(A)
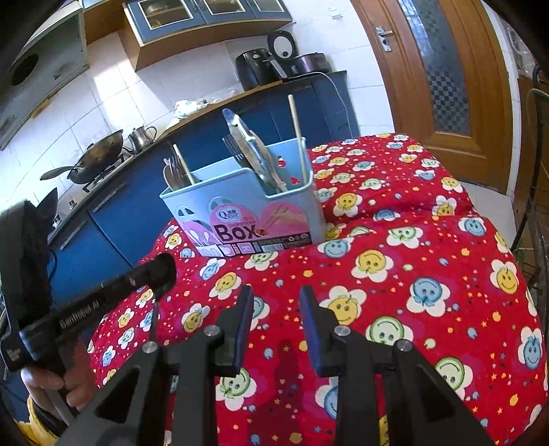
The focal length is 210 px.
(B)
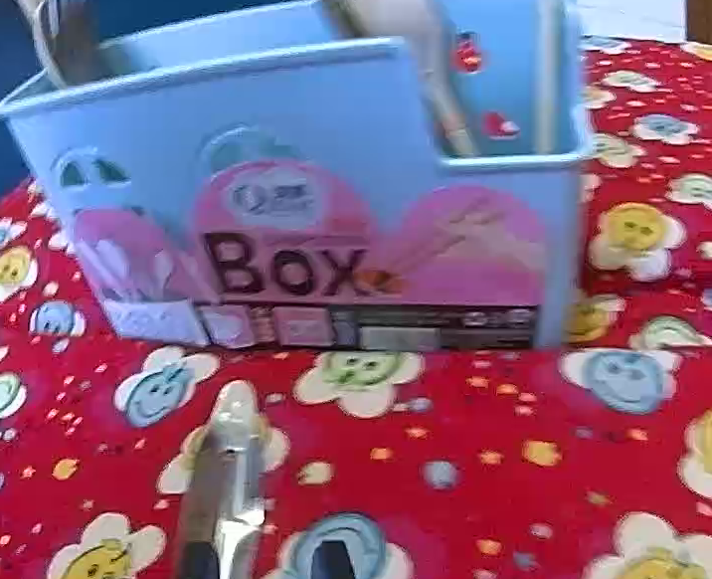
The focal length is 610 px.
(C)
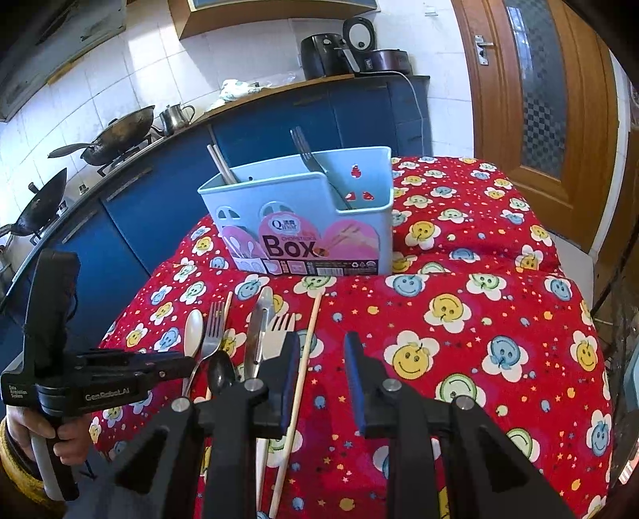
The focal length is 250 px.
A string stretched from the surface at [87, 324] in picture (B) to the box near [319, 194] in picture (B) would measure 16.7cm.
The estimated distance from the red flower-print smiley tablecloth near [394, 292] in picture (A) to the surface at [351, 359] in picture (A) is 11.3cm.
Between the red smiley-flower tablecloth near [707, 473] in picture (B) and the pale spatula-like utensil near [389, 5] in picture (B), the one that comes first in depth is the red smiley-flower tablecloth.
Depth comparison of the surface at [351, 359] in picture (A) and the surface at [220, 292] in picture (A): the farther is the surface at [220, 292] in picture (A).
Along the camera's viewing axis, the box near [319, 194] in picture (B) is 17.7cm out.
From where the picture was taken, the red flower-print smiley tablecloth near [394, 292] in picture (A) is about 14.9cm away.
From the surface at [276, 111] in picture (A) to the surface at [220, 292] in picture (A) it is 91.7cm.
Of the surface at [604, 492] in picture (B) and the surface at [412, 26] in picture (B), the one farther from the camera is the surface at [412, 26] in picture (B).
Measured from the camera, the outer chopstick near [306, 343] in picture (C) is 18.8cm away.
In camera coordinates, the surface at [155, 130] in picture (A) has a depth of 88.5cm.
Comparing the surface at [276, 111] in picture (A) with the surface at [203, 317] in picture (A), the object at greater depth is the surface at [276, 111] in picture (A).
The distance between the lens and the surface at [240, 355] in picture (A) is 7.3cm.
